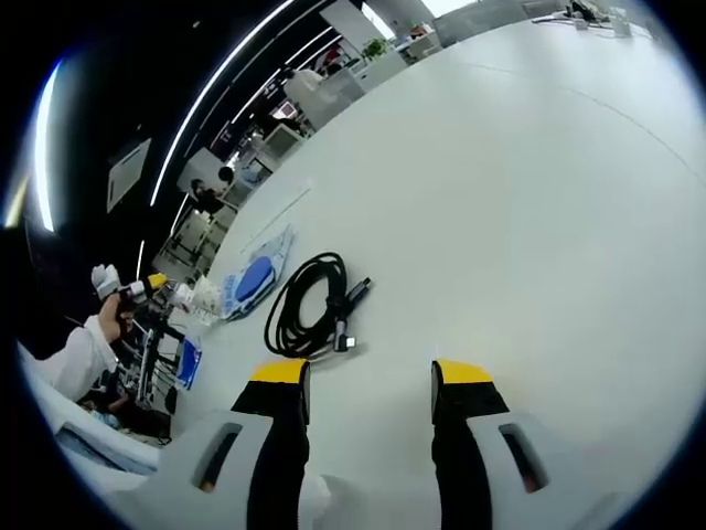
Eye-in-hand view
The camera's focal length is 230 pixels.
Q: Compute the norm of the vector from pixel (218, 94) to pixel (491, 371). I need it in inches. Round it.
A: ~243 inches
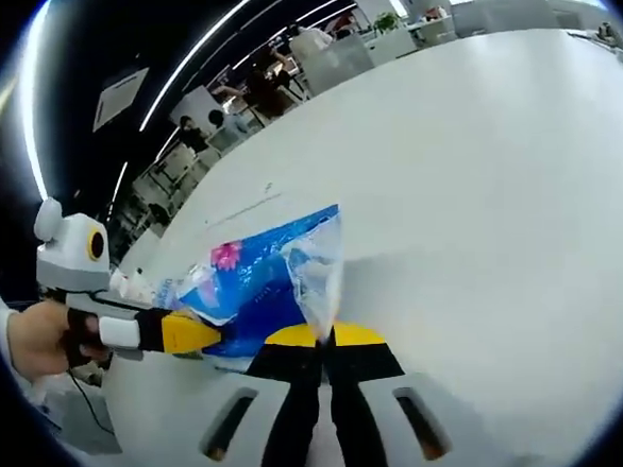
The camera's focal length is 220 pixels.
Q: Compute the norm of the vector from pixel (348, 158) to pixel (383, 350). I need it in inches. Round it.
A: ~9 inches
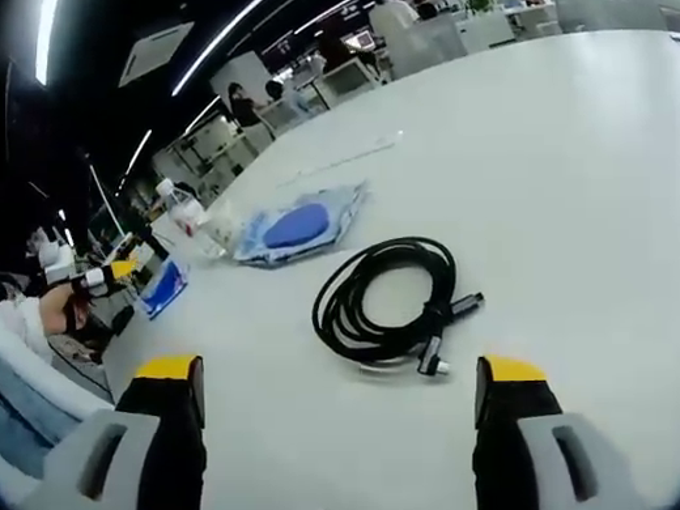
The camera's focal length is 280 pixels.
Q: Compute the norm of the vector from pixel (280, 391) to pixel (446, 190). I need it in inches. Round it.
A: ~10 inches
